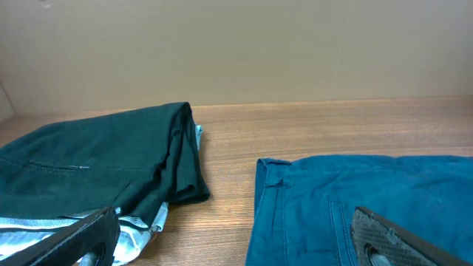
The lateral shift required before the jaws line up with the blue garment at (414,188) is 242 millimeters right.
The gripper's remaining advance to be level with the blue garment at (414,188) is 187 millimeters.
